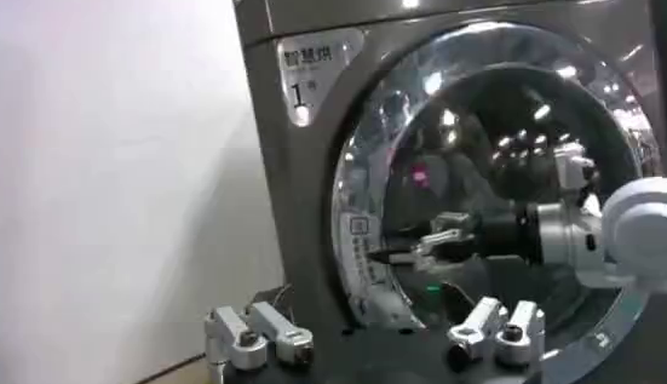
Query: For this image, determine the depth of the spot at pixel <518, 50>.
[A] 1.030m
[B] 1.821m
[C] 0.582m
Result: C
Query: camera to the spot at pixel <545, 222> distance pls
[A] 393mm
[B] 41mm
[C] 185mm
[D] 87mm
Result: A
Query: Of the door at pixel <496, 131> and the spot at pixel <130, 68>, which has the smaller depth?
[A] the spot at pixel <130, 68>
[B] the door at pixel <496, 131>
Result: B
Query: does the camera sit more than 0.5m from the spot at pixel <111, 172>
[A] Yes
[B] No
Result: A
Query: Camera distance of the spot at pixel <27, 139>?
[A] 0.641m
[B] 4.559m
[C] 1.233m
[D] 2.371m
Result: C
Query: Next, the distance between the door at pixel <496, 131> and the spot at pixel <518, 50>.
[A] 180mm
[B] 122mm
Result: B
